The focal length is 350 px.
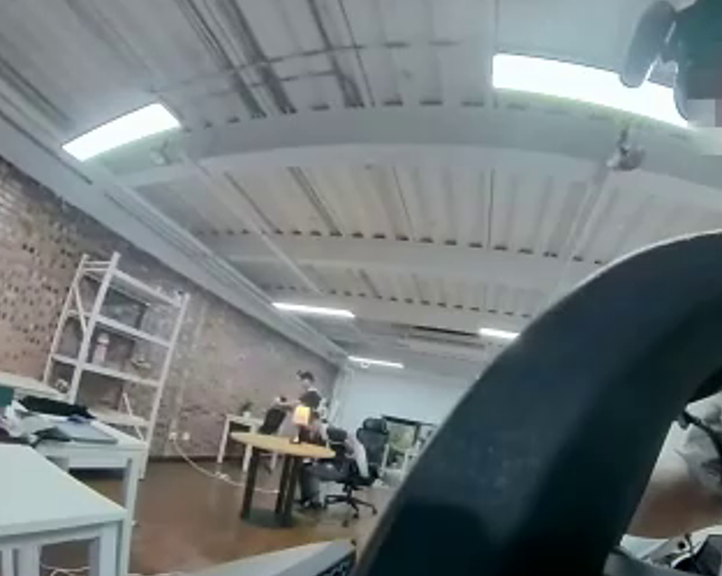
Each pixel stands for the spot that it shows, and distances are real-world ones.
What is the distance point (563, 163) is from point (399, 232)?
1.98 m

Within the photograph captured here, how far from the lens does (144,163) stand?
290.2 centimetres

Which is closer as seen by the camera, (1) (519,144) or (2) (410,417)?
(1) (519,144)

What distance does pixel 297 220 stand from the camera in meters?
3.93

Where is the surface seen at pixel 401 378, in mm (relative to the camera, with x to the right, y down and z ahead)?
(554, 1261, 4802)

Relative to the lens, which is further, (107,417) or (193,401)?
(193,401)

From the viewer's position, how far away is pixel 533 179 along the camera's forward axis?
241.3 cm

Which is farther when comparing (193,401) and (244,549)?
(193,401)

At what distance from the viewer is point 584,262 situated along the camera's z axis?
306.8cm

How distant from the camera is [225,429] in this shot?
5.13m

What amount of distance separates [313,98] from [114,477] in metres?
3.84

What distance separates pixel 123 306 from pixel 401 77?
3.55 meters

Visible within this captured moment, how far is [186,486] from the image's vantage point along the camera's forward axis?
326.1 cm

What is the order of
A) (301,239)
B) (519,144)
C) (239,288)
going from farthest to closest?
(239,288), (301,239), (519,144)

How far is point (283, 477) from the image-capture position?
123.11 inches

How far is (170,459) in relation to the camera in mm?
4136

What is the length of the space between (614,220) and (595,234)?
0.820 feet

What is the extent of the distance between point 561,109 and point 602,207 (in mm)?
964

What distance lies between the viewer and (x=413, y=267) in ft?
12.00

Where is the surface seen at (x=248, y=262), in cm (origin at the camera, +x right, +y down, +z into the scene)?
(-150.8, -36.8, 485.1)

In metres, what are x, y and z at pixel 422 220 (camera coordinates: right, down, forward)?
(0.564, -0.648, 3.357)

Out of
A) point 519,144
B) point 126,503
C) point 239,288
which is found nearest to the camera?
point 126,503

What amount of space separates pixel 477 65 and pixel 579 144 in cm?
70.6
